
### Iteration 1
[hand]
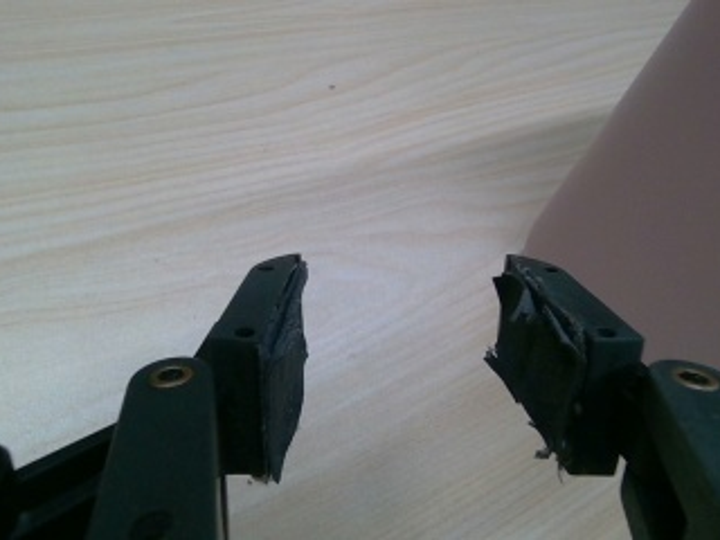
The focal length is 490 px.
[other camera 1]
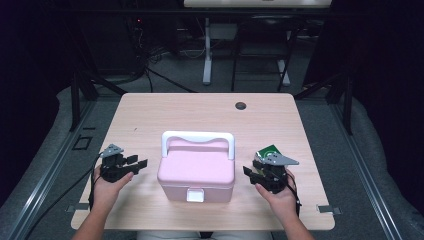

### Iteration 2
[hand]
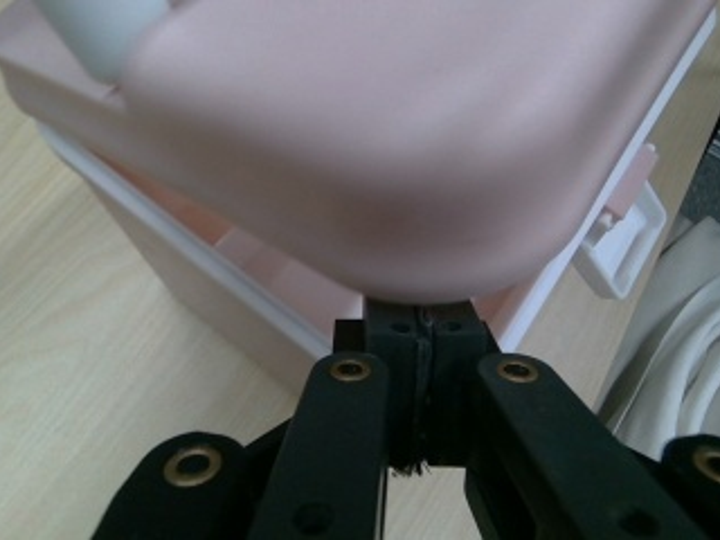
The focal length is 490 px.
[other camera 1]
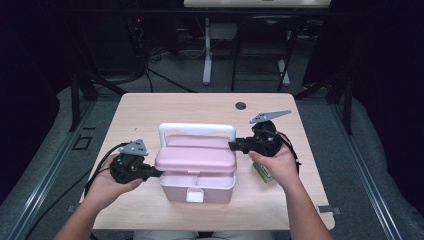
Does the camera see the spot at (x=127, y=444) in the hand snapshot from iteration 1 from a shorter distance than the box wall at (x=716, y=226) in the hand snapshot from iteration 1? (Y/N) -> Y
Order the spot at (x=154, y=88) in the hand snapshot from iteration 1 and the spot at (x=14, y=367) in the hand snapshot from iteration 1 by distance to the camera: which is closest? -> the spot at (x=14, y=367) in the hand snapshot from iteration 1
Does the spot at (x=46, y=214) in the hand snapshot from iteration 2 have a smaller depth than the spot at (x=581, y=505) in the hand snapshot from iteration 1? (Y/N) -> N
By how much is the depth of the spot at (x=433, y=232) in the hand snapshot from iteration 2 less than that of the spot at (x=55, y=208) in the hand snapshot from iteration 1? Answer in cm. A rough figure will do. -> 9 cm
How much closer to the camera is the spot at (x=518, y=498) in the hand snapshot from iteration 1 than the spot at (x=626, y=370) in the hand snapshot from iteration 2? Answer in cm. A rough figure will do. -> 21 cm
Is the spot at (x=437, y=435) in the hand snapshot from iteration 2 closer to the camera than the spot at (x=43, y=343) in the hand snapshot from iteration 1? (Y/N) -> Y
